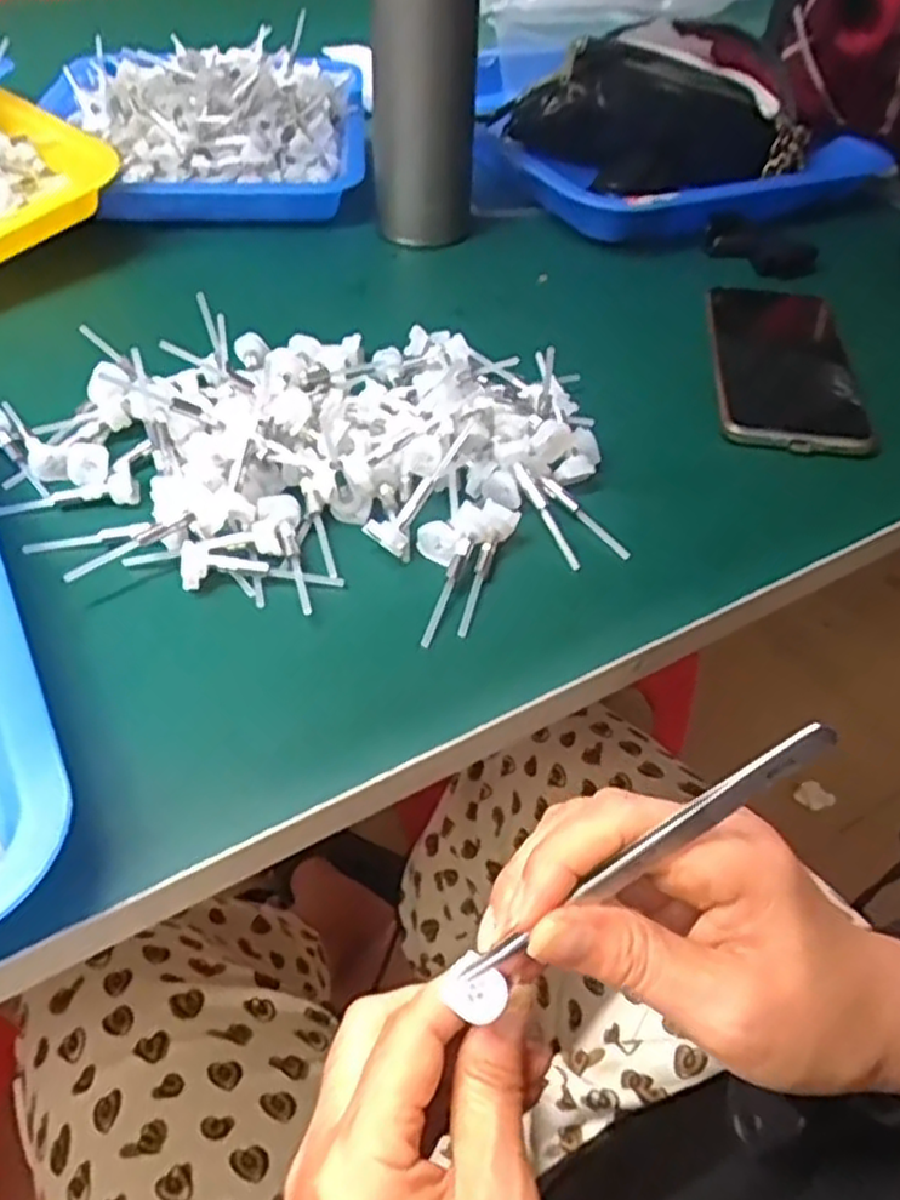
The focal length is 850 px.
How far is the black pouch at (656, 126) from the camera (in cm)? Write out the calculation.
Opposite edges: (522, 96), (759, 177)
True size ≈ 18.4 cm
Size in the image = √((759 - 522)² + (177 - 96)²) = 250 px
Distance from the camera = focal length · true size / size in the image = 850 · 18.4 / 250 = 62.6 cm
